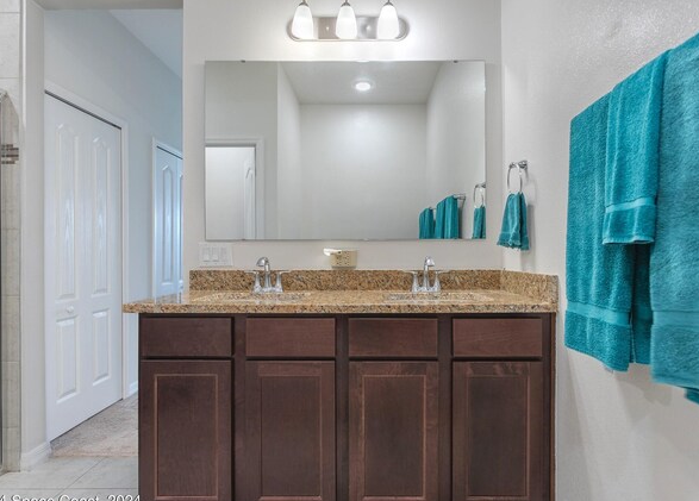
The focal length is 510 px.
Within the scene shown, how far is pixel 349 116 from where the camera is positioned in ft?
7.84

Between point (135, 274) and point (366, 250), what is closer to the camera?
point (366, 250)

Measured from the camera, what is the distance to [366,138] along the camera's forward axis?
2.39 m

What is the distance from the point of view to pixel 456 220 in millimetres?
2375

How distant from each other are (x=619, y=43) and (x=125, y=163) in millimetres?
3057

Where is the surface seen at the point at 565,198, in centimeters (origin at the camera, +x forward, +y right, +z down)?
(169, 71, -17)

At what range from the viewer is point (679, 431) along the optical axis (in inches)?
45.0

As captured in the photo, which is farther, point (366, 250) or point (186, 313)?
point (366, 250)

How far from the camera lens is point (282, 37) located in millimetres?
2369

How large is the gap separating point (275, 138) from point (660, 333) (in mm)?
1780

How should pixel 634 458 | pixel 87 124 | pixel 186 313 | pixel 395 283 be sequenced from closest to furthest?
pixel 634 458 < pixel 186 313 < pixel 395 283 < pixel 87 124

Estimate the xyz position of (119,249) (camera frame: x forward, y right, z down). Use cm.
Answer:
(340, -156, -1)

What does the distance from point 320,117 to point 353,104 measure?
0.16 m

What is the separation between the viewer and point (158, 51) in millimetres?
3868

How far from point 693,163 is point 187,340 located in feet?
5.05

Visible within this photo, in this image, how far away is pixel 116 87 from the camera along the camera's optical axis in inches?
133

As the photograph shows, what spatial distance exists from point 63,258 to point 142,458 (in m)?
1.54

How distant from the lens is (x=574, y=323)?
1.48 metres

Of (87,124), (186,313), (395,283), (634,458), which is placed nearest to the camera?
(634,458)

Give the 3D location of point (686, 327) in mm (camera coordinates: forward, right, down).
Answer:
(976, 642, 147)

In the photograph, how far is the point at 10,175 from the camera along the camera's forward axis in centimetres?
235

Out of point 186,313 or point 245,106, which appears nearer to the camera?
point 186,313

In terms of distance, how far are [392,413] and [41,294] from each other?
5.94 feet
